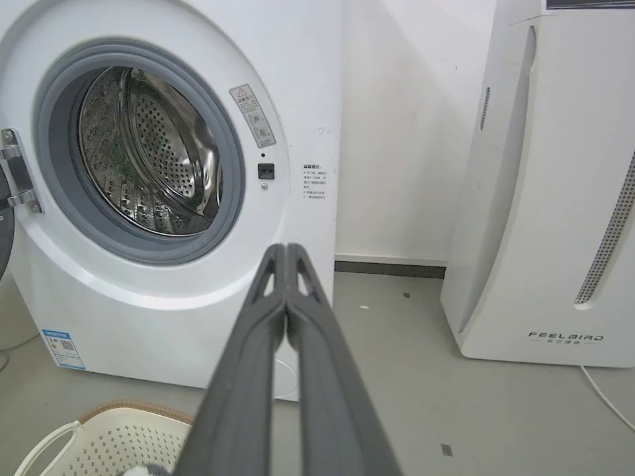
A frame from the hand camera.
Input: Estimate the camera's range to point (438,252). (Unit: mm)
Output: ~1023 millimeters
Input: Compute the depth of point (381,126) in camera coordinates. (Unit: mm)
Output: ~869 millimeters
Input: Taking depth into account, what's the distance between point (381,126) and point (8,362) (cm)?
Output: ~111.3 centimeters
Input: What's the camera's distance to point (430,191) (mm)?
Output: ~938 millimeters
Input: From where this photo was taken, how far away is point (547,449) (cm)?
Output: ~60.0 centimeters
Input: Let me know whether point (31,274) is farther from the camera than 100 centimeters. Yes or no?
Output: no
